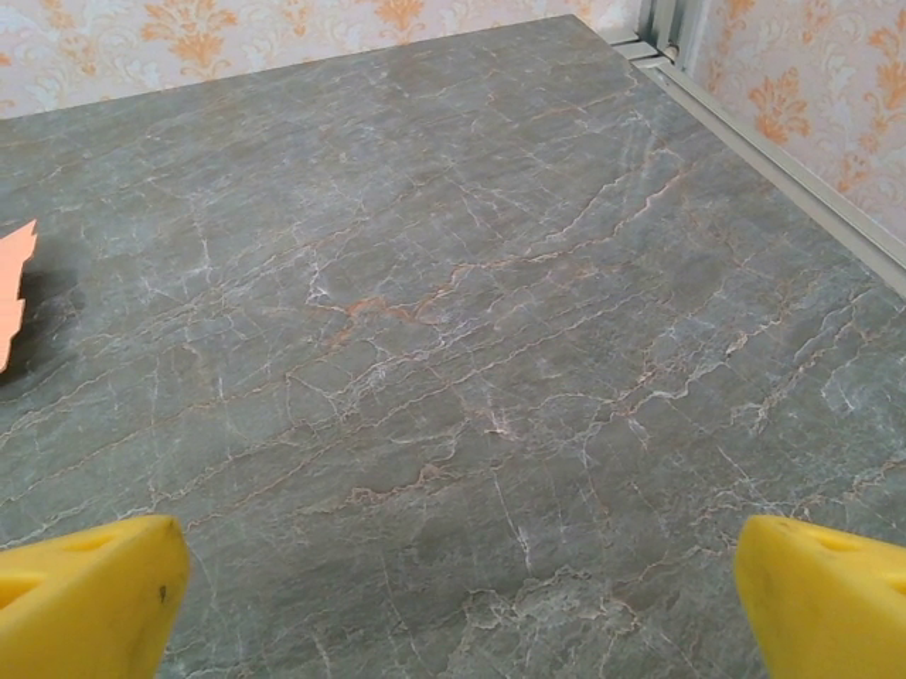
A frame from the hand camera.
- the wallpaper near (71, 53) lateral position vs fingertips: 0.254m left
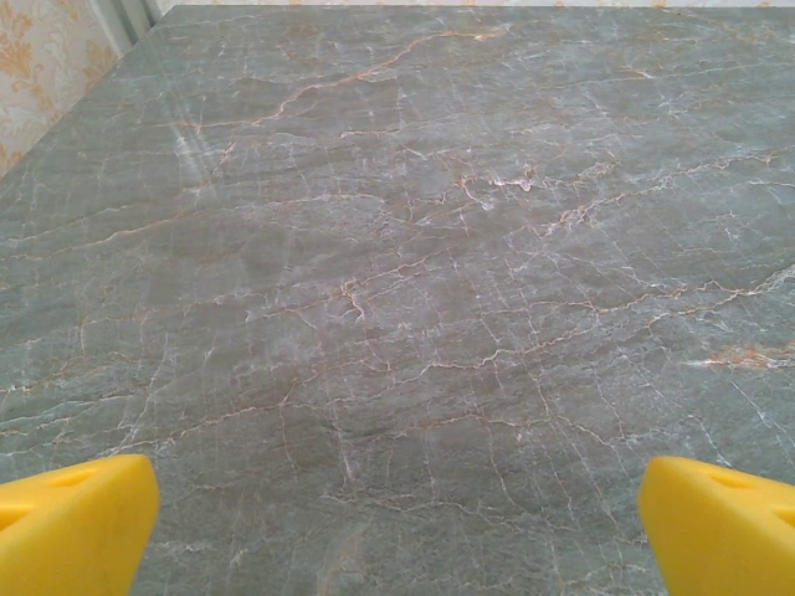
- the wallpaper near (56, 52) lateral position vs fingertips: 0.255m left
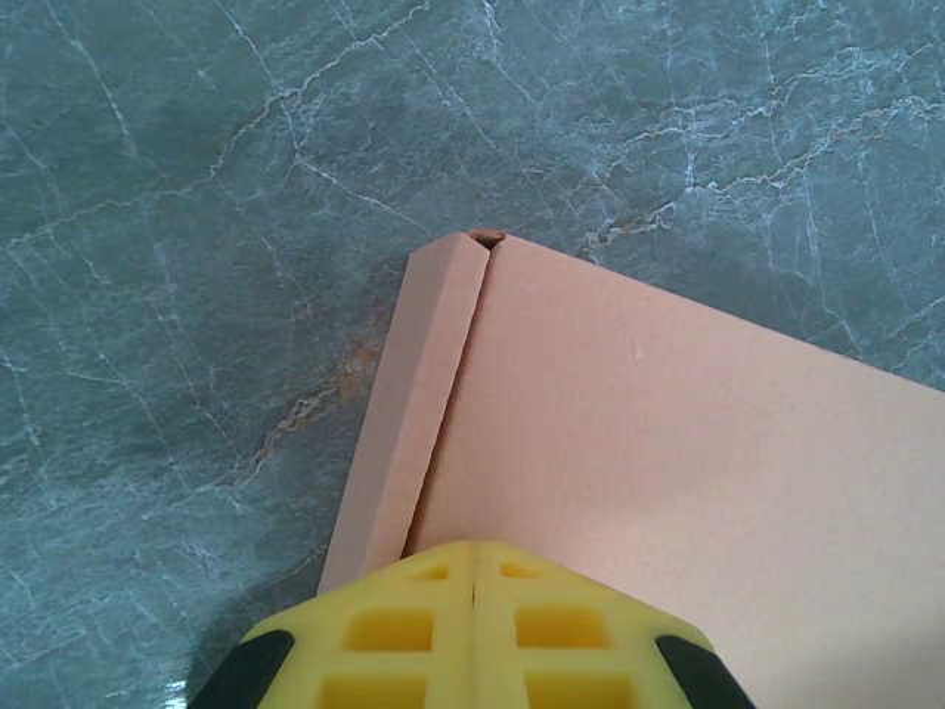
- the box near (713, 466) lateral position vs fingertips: 0.044m right
